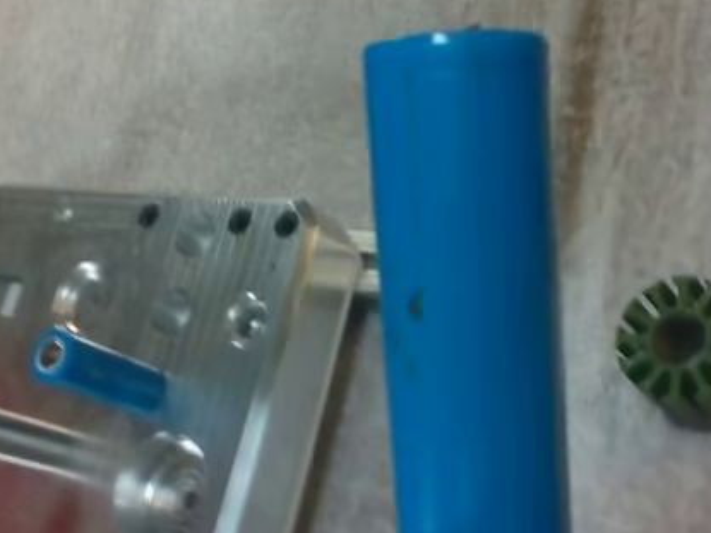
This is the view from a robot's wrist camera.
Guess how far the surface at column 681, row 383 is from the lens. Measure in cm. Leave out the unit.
29.4
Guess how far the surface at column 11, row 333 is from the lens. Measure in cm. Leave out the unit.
41.8
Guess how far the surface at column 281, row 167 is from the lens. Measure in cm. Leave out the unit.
45.0
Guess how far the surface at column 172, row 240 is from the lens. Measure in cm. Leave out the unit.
38.9
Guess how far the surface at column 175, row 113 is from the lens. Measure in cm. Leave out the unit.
49.4
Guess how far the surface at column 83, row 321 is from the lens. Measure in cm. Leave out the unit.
40.2
